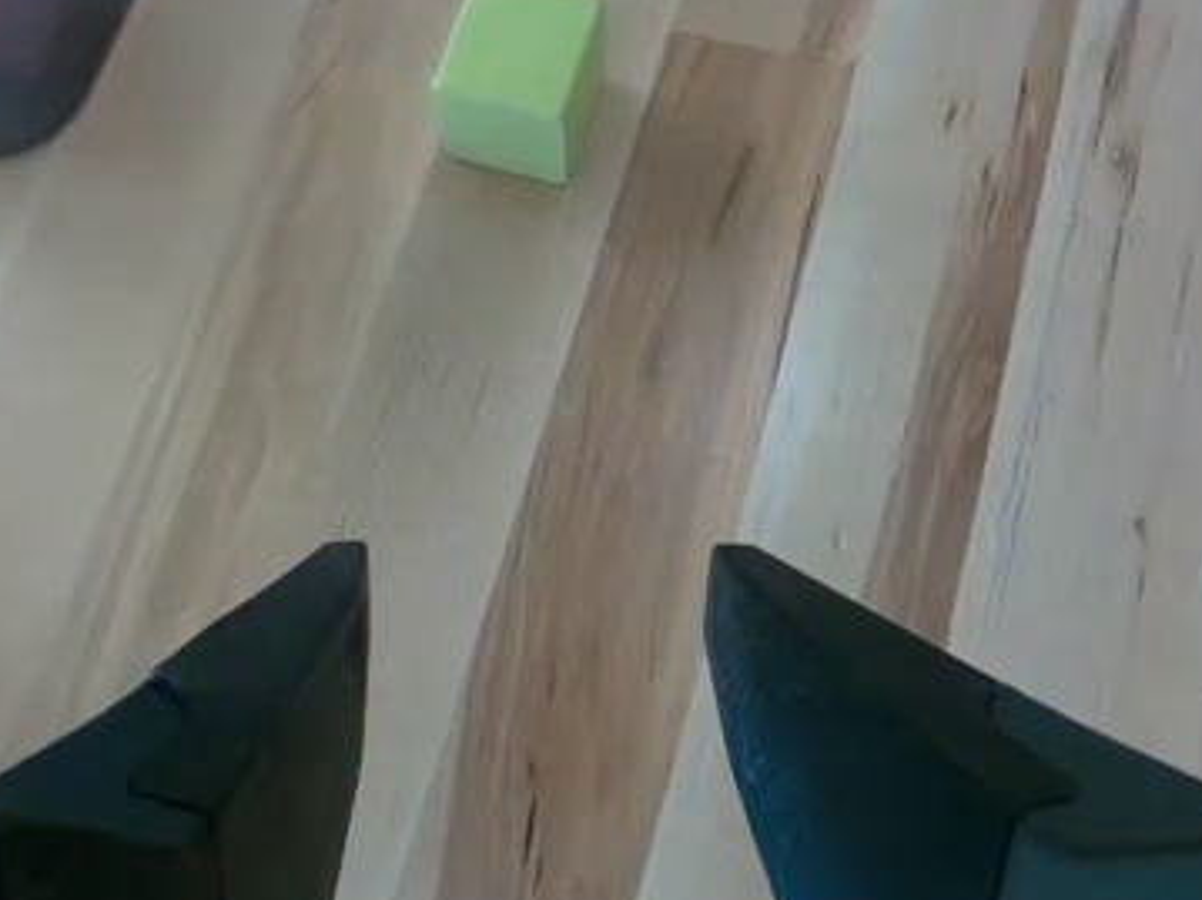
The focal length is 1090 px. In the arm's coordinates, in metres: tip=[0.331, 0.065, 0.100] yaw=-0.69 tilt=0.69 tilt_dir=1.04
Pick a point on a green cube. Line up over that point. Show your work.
Green cube: pixel (517, 71)
Where the gripper would land: (585, 688)
Error right in the picture ≈ -0.008 m
Error up in the picture ≈ 0.120 m
Picture right, in the arm's axes = (cos(yaw), sin(yaw)) = (cos(-0.69), sin(-0.69)) = (0.771, -0.637)
Picture up, in the arm's axes = (-sin(yaw), cos(yaw)) = (0.637, 0.771)
Move = error right * picture right + error up * picture up = -0.008 * (0.771, -0.637) + 0.120 * (0.637, 0.771) = (0.070, 0.098) m
Target = tip + move = (0.331, 0.065) + (0.070, 0.098) = (0.401, 0.163) m
Distance to move = sqrt(0.070^2 + 0.098^2) = 0.120 m
Lined up already (within 0.02 m)? 0.120 >= 0.02, so no
